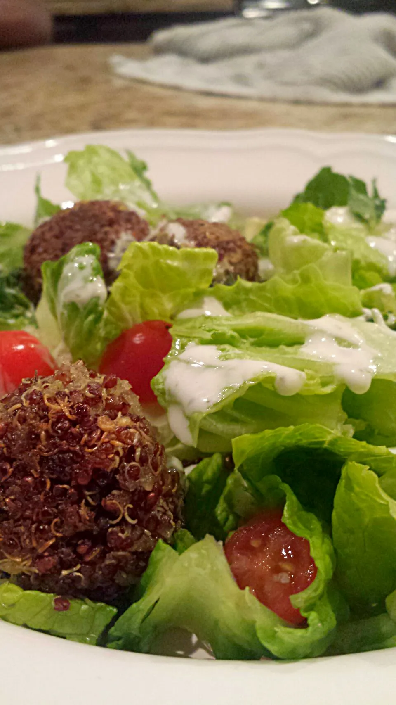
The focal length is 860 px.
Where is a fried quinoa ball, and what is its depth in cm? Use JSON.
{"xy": [80, 231], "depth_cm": 28.7}
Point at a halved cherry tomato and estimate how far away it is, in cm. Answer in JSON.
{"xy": [270, 563], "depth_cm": 19.5}
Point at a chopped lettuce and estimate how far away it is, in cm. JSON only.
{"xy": [227, 605], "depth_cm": 18.7}
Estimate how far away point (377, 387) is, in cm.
21.8
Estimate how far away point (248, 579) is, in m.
0.194
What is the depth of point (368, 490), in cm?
19.1
